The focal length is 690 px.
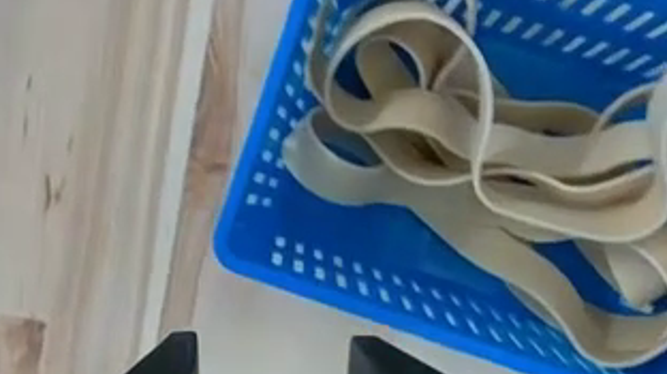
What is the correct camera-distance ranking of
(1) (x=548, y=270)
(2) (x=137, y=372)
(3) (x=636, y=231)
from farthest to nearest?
(1) (x=548, y=270) → (3) (x=636, y=231) → (2) (x=137, y=372)

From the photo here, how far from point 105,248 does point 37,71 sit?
2.84 inches

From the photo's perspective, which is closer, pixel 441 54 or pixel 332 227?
pixel 441 54

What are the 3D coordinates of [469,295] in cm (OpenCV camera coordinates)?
(4.7, 3.9, 25.5)

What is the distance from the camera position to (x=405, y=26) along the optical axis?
0.693 feet

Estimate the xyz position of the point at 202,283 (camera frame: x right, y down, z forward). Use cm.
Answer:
(-5.0, 3.6, 25.6)

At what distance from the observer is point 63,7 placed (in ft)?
0.83

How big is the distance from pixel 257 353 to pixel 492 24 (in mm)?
142

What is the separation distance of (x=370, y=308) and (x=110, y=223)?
110 mm

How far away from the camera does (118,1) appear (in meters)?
0.25

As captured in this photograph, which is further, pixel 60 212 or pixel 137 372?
pixel 60 212

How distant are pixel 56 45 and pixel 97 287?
0.09 m

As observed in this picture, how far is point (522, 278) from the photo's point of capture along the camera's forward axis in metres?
0.24

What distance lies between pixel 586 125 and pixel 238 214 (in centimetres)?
12.4

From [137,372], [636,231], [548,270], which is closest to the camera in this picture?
[137,372]

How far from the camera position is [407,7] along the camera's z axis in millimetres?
205

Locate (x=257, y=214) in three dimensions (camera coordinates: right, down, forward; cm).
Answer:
(-2.5, 0.9, 22.8)

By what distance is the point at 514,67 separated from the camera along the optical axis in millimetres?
262

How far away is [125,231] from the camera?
0.25 metres

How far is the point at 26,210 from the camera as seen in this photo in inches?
9.87

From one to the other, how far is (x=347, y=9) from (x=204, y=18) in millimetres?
61

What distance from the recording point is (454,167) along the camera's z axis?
24.0 cm

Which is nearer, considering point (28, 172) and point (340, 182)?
point (340, 182)
